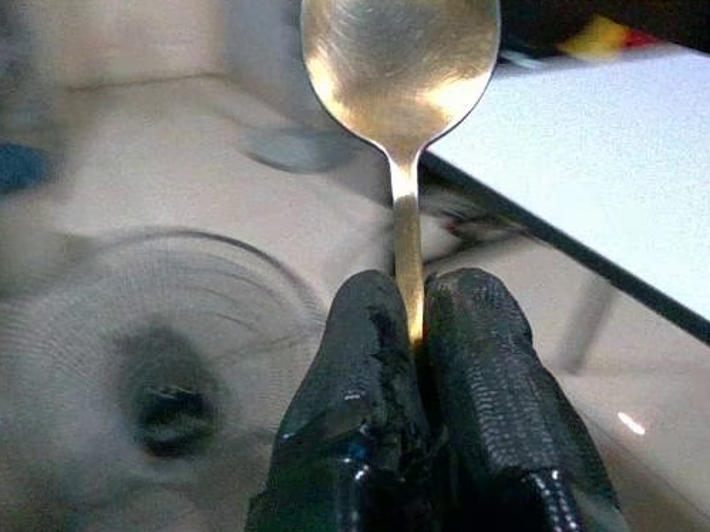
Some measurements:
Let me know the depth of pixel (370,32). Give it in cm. About 11.8 cm from the camera.
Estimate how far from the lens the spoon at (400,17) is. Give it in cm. 11.8 cm.
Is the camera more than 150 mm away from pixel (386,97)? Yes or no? no
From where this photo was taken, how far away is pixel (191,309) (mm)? Maybe 696 mm.
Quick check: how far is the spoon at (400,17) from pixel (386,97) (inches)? approx 0.7 in
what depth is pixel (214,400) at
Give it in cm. Roughly 70.1 cm from the viewpoint.
